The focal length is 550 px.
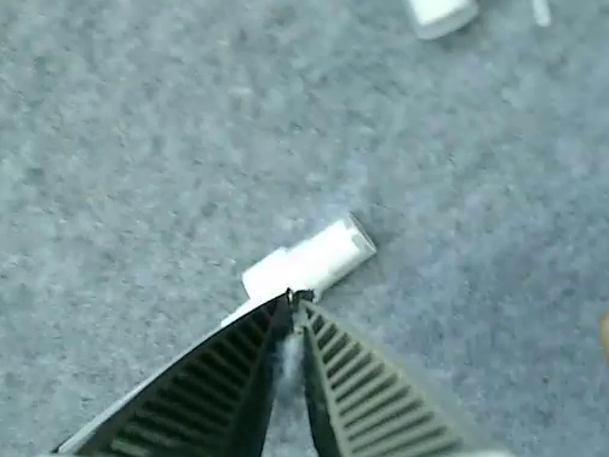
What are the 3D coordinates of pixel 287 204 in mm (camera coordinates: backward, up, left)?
(-184, 8, 6)

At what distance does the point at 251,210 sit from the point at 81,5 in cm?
7.8

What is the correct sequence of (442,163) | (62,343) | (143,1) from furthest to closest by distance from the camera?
(62,343)
(442,163)
(143,1)

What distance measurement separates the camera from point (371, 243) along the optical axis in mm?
188

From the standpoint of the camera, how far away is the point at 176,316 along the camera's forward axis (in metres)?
0.20

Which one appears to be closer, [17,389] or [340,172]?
[340,172]

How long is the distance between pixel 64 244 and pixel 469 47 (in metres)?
0.15

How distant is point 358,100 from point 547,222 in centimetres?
7.9

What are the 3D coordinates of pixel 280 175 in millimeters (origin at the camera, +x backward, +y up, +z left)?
(-179, 17, 8)

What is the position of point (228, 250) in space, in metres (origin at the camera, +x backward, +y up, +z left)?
(-0.191, -0.008, 0.027)

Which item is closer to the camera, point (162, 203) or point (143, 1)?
point (143, 1)

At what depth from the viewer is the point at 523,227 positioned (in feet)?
0.62

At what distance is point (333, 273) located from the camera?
0.622 feet

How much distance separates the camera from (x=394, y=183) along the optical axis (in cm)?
18.1

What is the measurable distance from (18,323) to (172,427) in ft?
0.46

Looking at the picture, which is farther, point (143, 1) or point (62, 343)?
point (62, 343)

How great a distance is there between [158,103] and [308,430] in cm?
14.5

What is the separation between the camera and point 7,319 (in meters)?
0.20

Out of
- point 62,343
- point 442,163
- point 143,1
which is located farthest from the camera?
point 62,343

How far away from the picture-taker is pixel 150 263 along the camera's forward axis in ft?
0.63

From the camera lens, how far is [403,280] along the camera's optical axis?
198 millimetres

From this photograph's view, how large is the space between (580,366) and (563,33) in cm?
12.9

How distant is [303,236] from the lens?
189 mm
